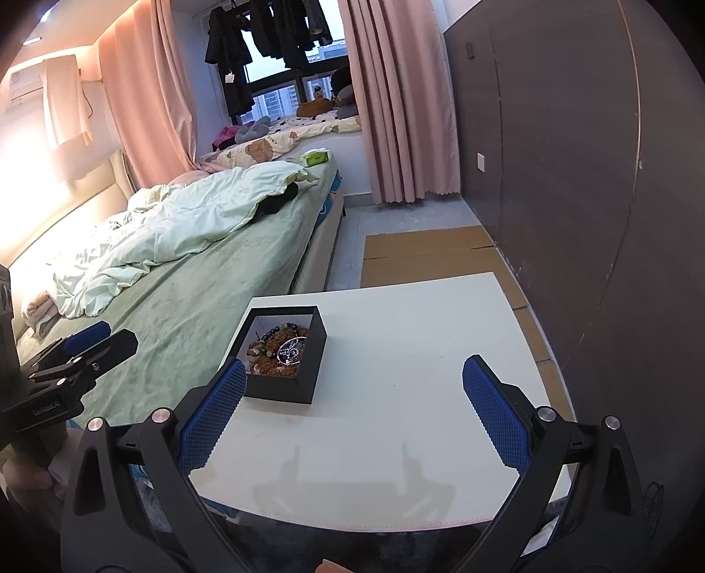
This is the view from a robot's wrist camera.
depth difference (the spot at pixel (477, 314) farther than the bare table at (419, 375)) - 0.051 meters
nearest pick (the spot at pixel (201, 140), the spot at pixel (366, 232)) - the spot at pixel (366, 232)
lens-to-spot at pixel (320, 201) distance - 1.161 meters
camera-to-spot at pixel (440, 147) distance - 1.514 meters
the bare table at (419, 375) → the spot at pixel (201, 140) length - 2.599 meters
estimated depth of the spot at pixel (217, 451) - 0.260 meters
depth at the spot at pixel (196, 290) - 0.575 meters
